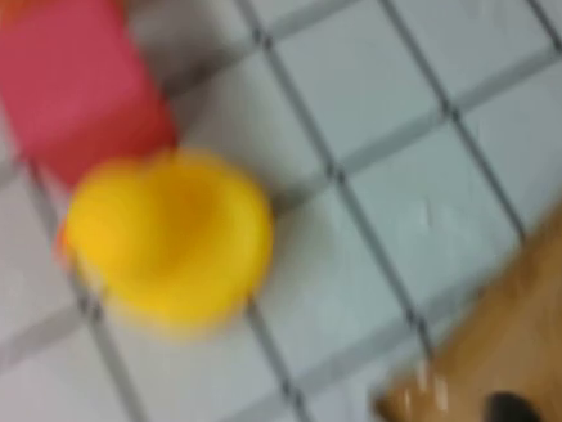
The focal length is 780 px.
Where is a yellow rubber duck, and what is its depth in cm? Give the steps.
Position in the image: (170, 229)
Opposite edges: (114, 302), (227, 165)
Size in pixels = sqrt((227 - 114)**2 + (302 - 165)**2) = 178 px
Actual size ~ 4.9 cm
Depth = focal length * actual size / size in pixels = 780 * 4.9 / 178 = 21.5 cm
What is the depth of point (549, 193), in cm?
23.7
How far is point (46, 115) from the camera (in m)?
0.20
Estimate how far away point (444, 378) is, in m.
0.21
